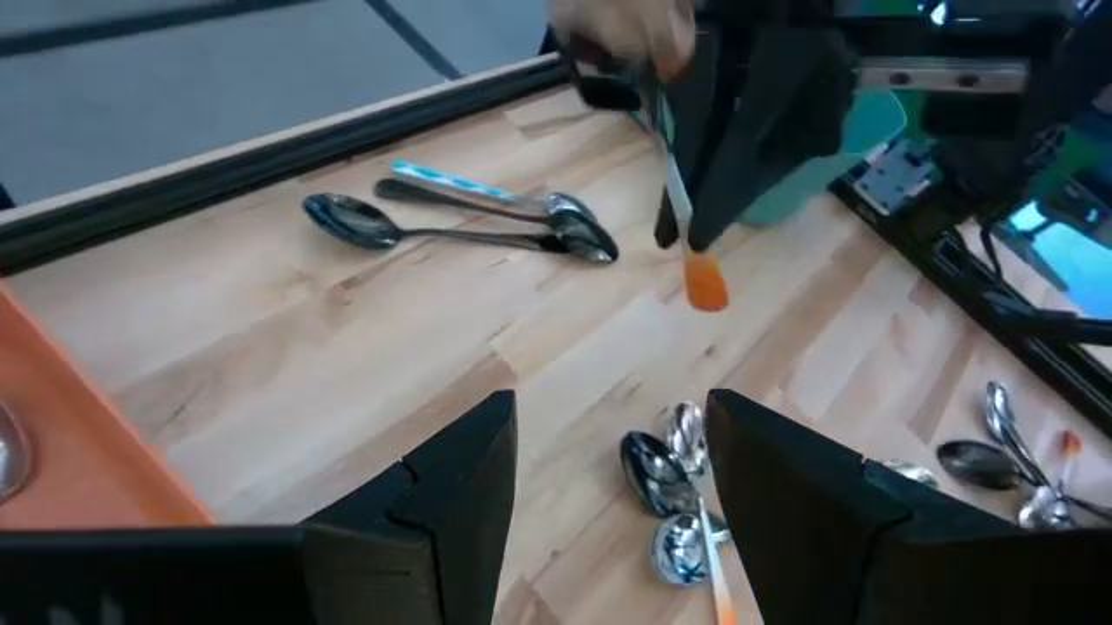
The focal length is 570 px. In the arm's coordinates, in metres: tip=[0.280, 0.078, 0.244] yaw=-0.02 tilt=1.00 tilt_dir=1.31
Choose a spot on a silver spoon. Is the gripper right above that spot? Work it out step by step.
Silver spoon: pixel (18, 466)
Spot straight below the gripper: (418, 602)
Offset right in the picture ≈ -0.200 m
Offset up in the picture ≈ 0.048 m
Picture right, in the arm's axes = (cos(yaw), sin(yaw)) = (cos(-0.02), sin(-0.02)) = (1.000, -0.020)
Picture up, in the arm's axes = (-sin(yaw), cos(yaw)) = (0.020, 1.000)
Move = offset right · picture right + offset up · picture up = -0.200 · (1.000, -0.020) + 0.048 · (0.020, 1.000) = (-0.199, 0.052) m
Target = tip + move = (0.280, 0.078) + (-0.199, 0.052) = (0.081, 0.130) m
Distance to move = √((-0.199)² + 0.052²) = 0.206 m
Lined up (within 0.02 m)? 0.206 ≥ 0.02, so no
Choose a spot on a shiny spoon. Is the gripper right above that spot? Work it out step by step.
Shiny spoon: pixel (341, 214)
Spot straight below the gripper: (418, 602)
Offset right in the picture ≈ -0.092 m
Offset up in the picture ≈ 0.234 m
Picture right, in the arm's axes = (cos(yaw), sin(yaw)) = (cos(-0.02), sin(-0.02)) = (1.000, -0.020)
Picture up, in the arm's axes = (-sin(yaw), cos(yaw)) = (0.020, 1.000)
Move = offset right · picture right + offset up · picture up = -0.092 · (1.000, -0.020) + 0.234 · (0.020, 1.000) = (-0.087, 0.236) m
Target = tip + move = (0.280, 0.078) + (-0.087, 0.236) = (0.193, 0.314) m
Distance to move = √((-0.087)² + 0.236²) = 0.252 m
Lined up (within 0.02 m)? 0.252 ≥ 0.02, so no
